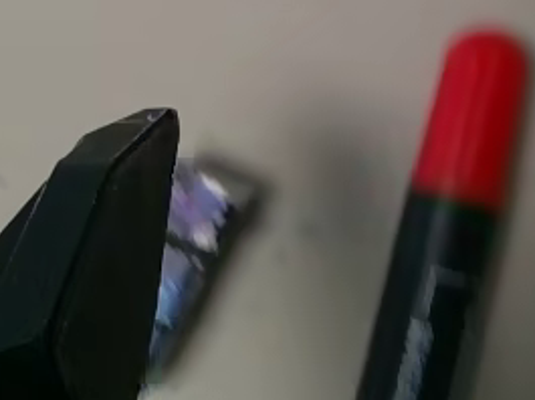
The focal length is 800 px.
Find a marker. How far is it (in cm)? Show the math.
Pixel: (457, 198)
Endpoints: (399, 230), (489, 254)
Apparent size = √((489 - 399)² + (254 - 230)²) = 93 px
Actual size ≈ 1.7 cm
Distance from the camera = focal length · actual size / apparent size = 800 · 1.7 / 93 = 14.6 cm
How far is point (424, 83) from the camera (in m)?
0.161
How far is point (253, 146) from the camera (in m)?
0.164
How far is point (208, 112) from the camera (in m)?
0.166
